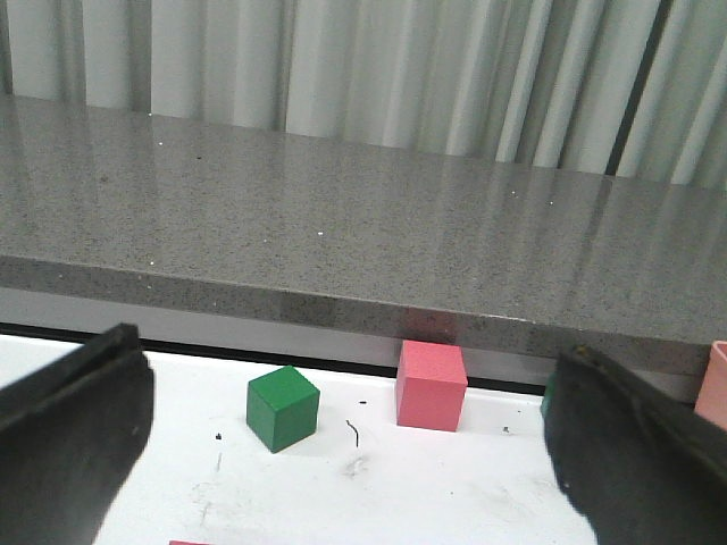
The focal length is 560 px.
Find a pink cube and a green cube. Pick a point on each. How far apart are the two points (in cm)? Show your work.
Pink cube: at (429, 377), depth ≈ 52.5 cm
Green cube: at (281, 396), depth ≈ 49.3 cm
Difference in the image plane ≈ 13.6 cm
Depth difference = 52.5 - 49.3 = 3.2 cm
Total distance = √(difference in the image plane² + depth difference²) = √(13.6² + 3.2²) = 14.0 cm
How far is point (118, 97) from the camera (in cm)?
112.8
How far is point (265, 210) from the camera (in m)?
0.753
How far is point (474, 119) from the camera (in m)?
1.113
